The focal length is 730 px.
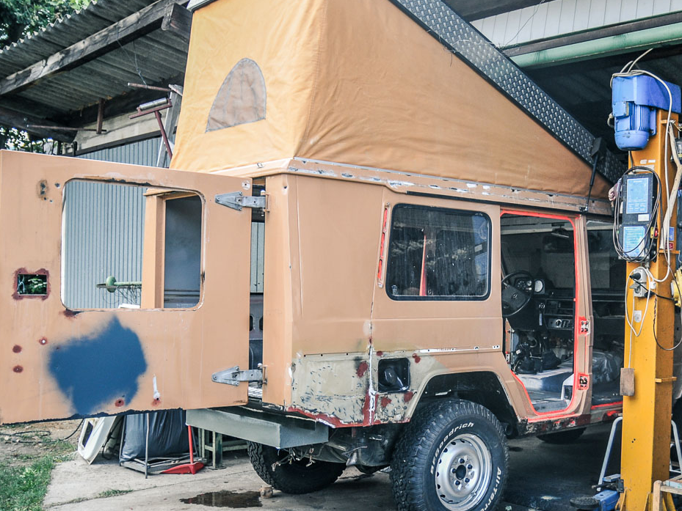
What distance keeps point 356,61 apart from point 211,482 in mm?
3976

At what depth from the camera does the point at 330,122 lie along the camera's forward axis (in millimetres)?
4298

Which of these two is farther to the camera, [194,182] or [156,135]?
[156,135]

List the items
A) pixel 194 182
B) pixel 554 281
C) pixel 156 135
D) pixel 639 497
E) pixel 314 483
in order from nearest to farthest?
1. pixel 194 182
2. pixel 639 497
3. pixel 314 483
4. pixel 554 281
5. pixel 156 135

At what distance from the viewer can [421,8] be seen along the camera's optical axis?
478 cm

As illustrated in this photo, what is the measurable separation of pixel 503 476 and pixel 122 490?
10.5 feet

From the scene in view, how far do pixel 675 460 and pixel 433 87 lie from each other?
13.2 feet

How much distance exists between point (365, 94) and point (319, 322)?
1434mm

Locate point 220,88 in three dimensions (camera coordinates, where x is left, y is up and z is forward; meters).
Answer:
(0.80, 1.12, 4.91)

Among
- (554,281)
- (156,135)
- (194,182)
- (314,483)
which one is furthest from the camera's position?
(156,135)

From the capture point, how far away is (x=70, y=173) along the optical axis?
12.4ft

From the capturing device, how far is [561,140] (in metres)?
5.67

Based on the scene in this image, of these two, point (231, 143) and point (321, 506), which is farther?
point (321, 506)

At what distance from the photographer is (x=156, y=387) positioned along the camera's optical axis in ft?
13.1

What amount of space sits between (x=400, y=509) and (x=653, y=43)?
377cm

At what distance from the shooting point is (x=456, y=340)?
4843 millimetres

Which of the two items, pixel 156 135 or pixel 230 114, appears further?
pixel 156 135

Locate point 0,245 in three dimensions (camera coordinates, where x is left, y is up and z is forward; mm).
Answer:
(1626, 48, 3602)

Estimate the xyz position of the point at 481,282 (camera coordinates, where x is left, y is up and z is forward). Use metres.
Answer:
(-0.99, -0.19, 5.07)

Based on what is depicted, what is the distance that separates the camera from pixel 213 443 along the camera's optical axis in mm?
6923

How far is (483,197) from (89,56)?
5261 mm

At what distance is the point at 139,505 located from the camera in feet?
19.1

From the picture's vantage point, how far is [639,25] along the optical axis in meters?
5.31
